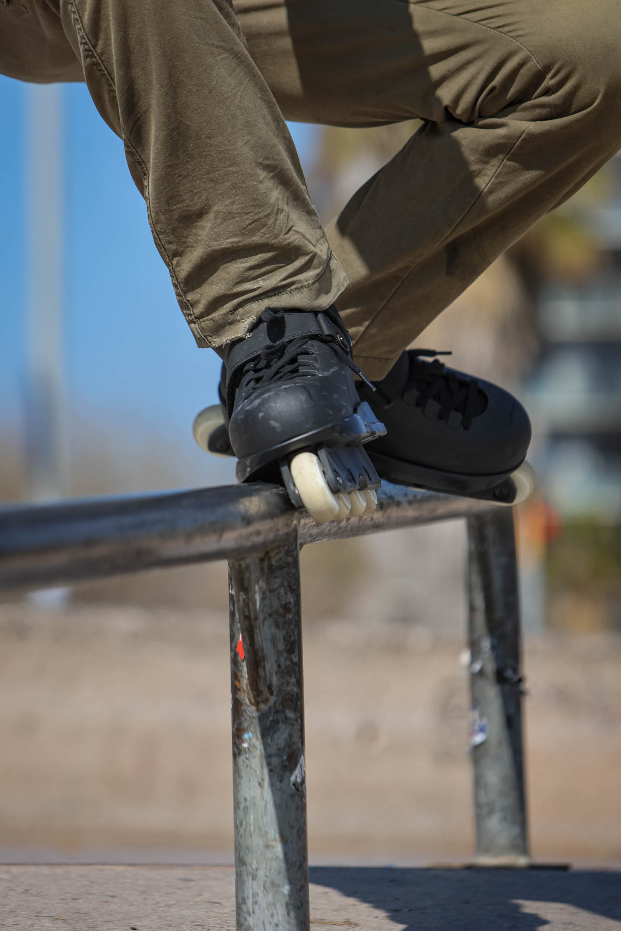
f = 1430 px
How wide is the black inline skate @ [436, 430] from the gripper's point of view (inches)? 5.0 in
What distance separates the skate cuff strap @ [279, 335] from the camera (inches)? 45.3 in
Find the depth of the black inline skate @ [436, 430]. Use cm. 134.3 cm
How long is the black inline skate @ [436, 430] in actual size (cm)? 31.2 cm
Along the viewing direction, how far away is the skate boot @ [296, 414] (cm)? 108.8 cm
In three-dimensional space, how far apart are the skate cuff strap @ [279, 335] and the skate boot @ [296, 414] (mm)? 92 mm
